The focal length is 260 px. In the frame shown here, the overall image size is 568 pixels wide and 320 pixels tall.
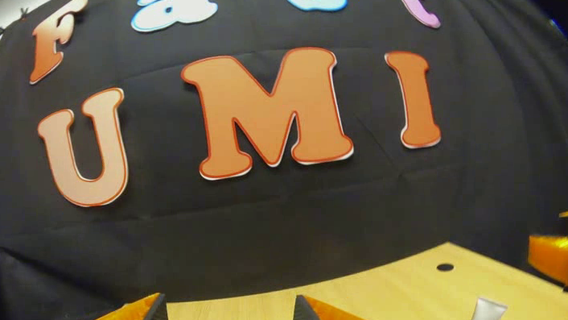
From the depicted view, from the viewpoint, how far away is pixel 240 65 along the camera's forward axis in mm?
600

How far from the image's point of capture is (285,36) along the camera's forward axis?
616 millimetres

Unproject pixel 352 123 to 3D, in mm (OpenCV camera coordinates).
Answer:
(182, -109, 655)

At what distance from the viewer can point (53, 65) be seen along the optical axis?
1.653 ft

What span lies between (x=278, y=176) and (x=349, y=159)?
19.3cm

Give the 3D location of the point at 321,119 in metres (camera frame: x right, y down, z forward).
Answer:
(0.096, -0.115, 0.638)

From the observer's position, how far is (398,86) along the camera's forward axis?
674 millimetres

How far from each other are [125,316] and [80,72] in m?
0.759

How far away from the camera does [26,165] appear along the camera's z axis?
19.41 inches

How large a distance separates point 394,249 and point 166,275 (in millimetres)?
692

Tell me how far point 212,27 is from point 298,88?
296 mm

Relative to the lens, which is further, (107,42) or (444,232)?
(444,232)

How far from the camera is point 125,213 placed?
1.858 ft

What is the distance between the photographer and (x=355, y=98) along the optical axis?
653 mm

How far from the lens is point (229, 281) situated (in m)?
0.634

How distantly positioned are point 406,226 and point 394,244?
71 mm

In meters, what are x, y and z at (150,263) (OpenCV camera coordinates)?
(-0.363, 0.321, 0.586)

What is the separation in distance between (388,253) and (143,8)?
1.118 metres

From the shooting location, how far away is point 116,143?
54.9 cm
